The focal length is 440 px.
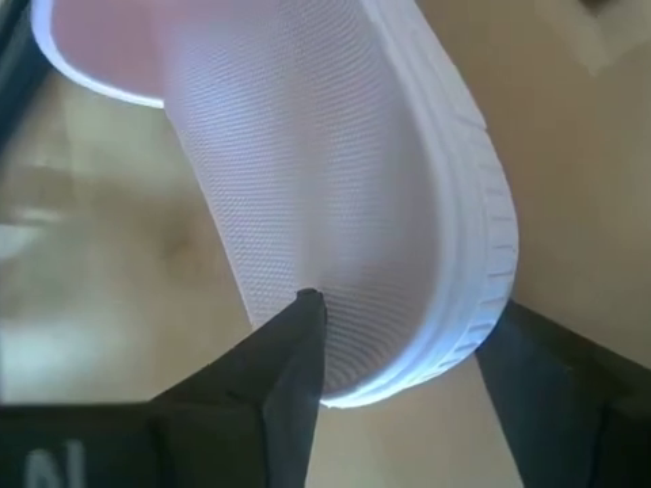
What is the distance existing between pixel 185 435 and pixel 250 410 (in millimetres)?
19

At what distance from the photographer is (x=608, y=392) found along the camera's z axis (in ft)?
0.194

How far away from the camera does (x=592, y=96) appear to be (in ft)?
0.279

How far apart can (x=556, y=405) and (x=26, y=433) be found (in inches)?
2.80

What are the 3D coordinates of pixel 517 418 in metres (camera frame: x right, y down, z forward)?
(0.037, 0.034, 0.081)

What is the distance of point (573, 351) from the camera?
0.071 m

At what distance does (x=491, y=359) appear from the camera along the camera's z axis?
92mm

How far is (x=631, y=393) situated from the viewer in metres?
0.058

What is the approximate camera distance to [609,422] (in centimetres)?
5.7

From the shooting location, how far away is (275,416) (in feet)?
0.207

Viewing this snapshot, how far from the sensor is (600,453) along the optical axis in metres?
0.059

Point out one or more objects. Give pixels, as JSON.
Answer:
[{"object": "pink slide", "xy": [388, 366]}]

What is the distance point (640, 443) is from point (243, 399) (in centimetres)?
5.1

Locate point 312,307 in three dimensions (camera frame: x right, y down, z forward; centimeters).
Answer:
(-0.2, 1.3, 9.3)
